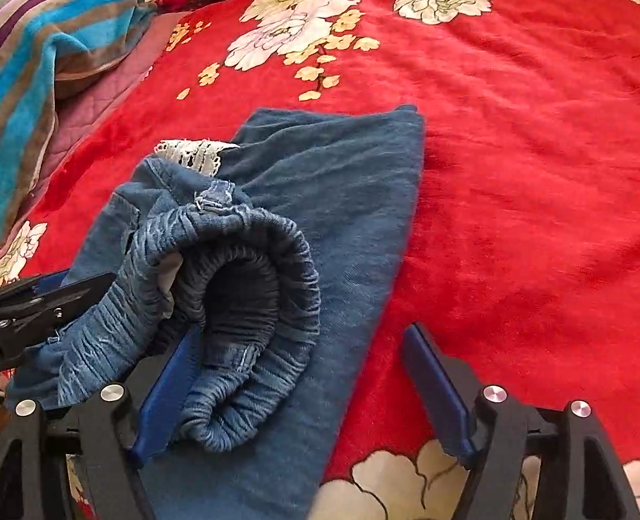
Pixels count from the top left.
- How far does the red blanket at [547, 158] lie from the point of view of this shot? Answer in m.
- It's about 0.128 metres away.
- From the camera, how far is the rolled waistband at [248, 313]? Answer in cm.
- 11.1 centimetres.
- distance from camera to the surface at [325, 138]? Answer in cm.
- 15.2 centimetres or so.
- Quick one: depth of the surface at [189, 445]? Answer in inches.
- It's 4.2 inches away.
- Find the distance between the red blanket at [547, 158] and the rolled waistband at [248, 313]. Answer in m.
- About 0.153 metres.
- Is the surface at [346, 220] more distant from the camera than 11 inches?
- no
